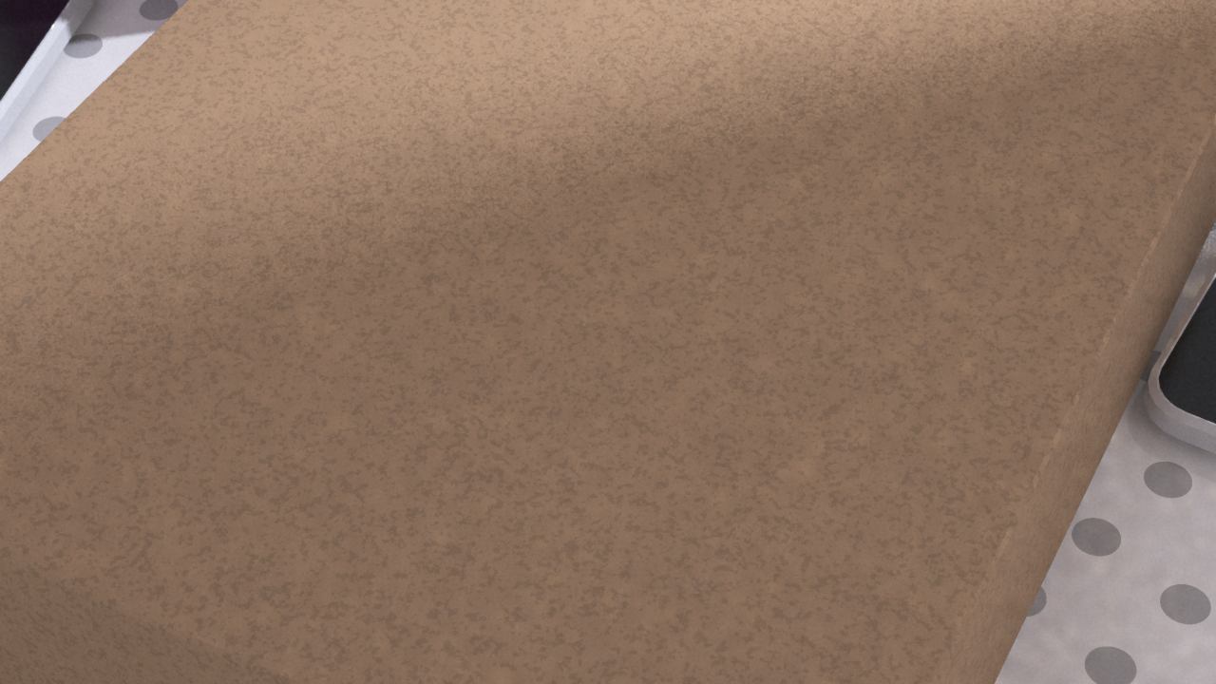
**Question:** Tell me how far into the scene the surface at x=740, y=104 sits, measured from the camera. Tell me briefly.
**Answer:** From the lens, the surface at x=740, y=104 is about 0.463 meters away.

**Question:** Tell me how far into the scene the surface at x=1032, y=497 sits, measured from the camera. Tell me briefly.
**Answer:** From the lens, the surface at x=1032, y=497 is about 0.394 meters away.

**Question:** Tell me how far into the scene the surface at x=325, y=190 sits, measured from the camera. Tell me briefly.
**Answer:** From the lens, the surface at x=325, y=190 is about 0.446 meters away.

